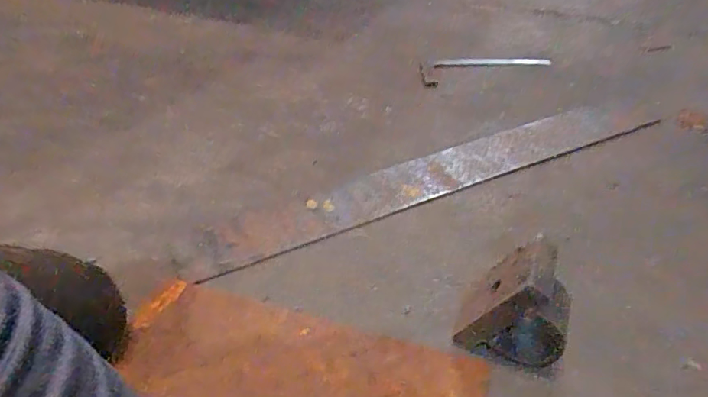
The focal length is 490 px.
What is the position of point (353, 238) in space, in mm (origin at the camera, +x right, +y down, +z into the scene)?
(-1, 56, 689)

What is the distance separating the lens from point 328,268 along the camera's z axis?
2.116 feet

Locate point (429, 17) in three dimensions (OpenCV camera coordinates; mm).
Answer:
(226, -543, 1484)

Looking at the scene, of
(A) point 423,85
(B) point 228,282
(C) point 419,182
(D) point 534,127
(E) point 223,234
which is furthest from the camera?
(A) point 423,85

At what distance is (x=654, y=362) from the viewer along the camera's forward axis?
1.743 feet

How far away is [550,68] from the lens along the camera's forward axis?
113.2 cm

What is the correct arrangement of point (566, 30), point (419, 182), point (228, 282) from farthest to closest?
point (566, 30) → point (419, 182) → point (228, 282)

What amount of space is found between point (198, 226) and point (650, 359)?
590 mm

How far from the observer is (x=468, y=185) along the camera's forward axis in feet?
2.532

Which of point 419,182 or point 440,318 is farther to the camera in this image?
point 419,182

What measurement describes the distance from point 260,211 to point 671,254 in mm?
566

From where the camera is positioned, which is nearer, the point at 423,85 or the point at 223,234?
the point at 223,234

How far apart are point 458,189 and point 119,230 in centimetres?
51.4

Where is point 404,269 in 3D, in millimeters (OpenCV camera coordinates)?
(66, 92, 639)

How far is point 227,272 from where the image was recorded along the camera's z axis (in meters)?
0.640

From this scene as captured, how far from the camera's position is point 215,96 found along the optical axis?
3.850ft

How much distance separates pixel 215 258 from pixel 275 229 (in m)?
0.092

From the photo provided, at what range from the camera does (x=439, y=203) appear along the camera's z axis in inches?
29.20

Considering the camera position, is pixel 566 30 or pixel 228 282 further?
pixel 566 30

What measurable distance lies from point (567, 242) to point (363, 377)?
1.136 feet

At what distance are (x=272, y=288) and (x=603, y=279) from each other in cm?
41.9

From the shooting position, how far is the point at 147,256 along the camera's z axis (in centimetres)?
67.2

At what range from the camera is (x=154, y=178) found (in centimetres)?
82.9
